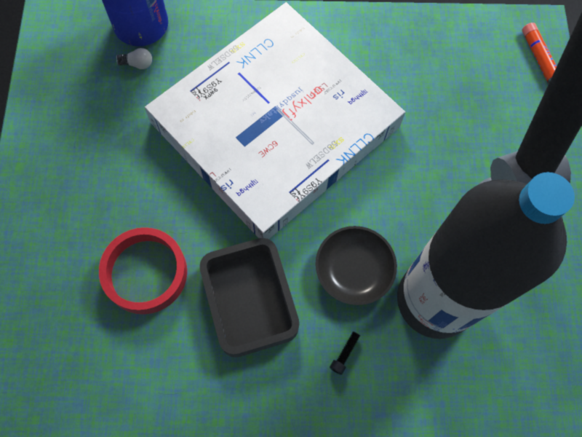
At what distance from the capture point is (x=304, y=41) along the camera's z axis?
762 millimetres

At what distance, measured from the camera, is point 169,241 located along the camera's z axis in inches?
27.08

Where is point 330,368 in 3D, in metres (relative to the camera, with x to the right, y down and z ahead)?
(0.042, 0.159, 0.663)

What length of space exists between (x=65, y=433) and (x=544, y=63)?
702 millimetres

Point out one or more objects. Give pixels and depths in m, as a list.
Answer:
- box (274, 119): 0.725 m
- tray (249, 297): 0.690 m
- bowl (356, 265): 0.703 m

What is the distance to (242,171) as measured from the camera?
2.302ft

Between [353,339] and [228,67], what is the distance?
1.145 ft

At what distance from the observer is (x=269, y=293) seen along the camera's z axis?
691 millimetres

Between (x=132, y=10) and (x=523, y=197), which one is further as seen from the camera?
(x=132, y=10)

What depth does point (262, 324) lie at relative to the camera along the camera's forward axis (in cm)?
68.0

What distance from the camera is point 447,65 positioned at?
0.799 metres

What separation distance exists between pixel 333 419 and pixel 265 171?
0.275 meters

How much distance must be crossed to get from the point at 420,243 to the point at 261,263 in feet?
0.600

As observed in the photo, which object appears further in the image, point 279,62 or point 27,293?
point 279,62

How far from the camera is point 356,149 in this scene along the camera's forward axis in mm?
714

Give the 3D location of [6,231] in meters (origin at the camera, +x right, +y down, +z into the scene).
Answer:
(-0.323, 0.015, 0.713)

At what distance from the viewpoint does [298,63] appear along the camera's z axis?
751 mm

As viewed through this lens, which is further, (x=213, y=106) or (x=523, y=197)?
(x=213, y=106)
